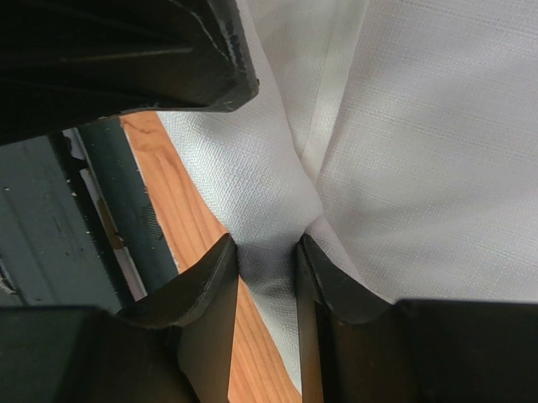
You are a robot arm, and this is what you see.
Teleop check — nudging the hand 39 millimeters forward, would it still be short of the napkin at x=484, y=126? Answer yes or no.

No

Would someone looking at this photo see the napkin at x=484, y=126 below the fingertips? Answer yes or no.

No

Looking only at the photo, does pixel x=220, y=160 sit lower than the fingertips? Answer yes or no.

No

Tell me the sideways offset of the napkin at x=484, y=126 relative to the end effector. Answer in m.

Right: 0.078 meters

